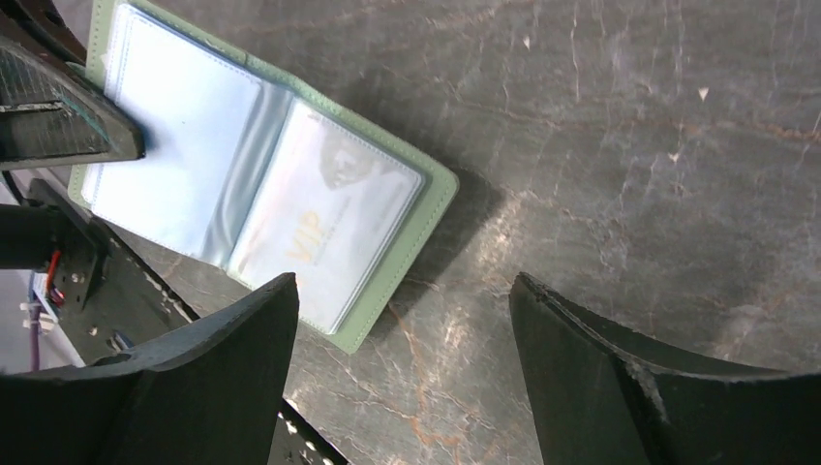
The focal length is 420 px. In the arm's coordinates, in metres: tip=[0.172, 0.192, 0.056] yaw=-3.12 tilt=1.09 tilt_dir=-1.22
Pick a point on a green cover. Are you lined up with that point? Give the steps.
Green cover: at (435, 199)
Going straight down, the gripper lands at: (462, 280)
Offset right in the picture ~ 0.000 m
Offset up in the picture ~ 0.034 m
Picture right, in the arm's axes = (cos(yaw), sin(yaw)) = (cos(-3.12), sin(-3.12)) = (-1.000, -0.022)
Picture up, in the arm's axes = (-sin(yaw), cos(yaw)) = (0.022, -1.000)
Move = offset right * picture right + offset up * picture up = 0.000 * (-1.000, -0.022) + 0.034 * (0.022, -1.000) = (0.001, -0.034) m
Target = tip + move = (0.172, 0.192) + (0.001, -0.034) = (0.173, 0.158) m
Length of the move = sqrt(0.001**2 + (-0.034)**2) = 0.034 m
Lined up (within 0.02 m)? 0.034 >= 0.02, so no
